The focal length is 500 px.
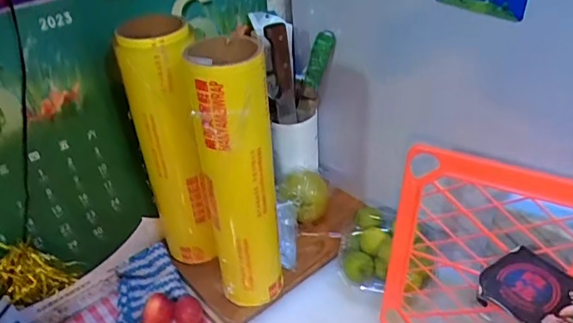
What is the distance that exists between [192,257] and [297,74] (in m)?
0.343

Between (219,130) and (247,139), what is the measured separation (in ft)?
0.110

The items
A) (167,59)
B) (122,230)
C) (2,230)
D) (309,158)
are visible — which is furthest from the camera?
(309,158)

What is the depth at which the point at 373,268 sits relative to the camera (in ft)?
2.400

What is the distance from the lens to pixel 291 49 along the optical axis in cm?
84.3

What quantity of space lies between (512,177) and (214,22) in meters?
0.476

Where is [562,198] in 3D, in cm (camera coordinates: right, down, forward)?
(28.1, 3.8, 50.5)

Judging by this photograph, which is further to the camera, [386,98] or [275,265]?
[386,98]

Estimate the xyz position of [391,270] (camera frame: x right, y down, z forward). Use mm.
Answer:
(141, 146, 667)

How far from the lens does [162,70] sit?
1.949ft

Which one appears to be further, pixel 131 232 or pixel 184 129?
pixel 131 232

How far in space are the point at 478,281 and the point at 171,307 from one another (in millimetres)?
426

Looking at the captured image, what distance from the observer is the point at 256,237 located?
64.5 centimetres

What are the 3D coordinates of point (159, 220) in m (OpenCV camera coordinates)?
(-0.204, 0.095, 0.795)

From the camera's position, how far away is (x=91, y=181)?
72.2 cm

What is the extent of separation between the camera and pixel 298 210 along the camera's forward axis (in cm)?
78.2

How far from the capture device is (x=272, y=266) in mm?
700

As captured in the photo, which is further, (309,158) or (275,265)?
(309,158)

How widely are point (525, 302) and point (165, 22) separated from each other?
1.760 ft

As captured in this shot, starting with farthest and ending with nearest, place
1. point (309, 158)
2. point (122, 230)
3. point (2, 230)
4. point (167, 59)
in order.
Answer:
point (309, 158) → point (122, 230) → point (2, 230) → point (167, 59)

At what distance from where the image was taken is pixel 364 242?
742 mm

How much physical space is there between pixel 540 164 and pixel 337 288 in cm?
32.1

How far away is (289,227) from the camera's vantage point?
75.3cm
